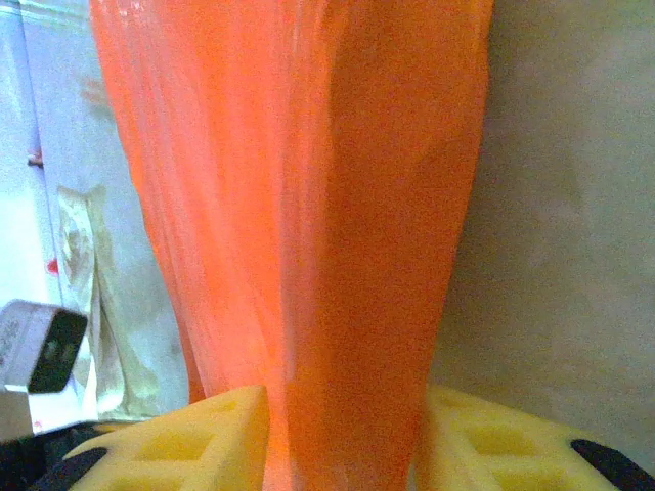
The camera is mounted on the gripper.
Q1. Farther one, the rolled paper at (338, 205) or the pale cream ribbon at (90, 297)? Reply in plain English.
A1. Between the rolled paper at (338, 205) and the pale cream ribbon at (90, 297), the more distant from the lens is the pale cream ribbon.

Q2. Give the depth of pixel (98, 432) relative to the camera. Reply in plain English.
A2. The distance from the camera to pixel (98, 432) is 19.0 centimetres.

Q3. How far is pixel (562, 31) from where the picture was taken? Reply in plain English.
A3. From the lens, pixel (562, 31) is about 7.4 centimetres away.

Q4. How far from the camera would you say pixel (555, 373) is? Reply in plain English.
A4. Relative to the camera, pixel (555, 373) sits at a depth of 8.2 centimetres.

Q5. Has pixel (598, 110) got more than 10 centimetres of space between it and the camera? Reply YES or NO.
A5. NO.

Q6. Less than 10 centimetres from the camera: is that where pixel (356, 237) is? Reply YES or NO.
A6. YES.

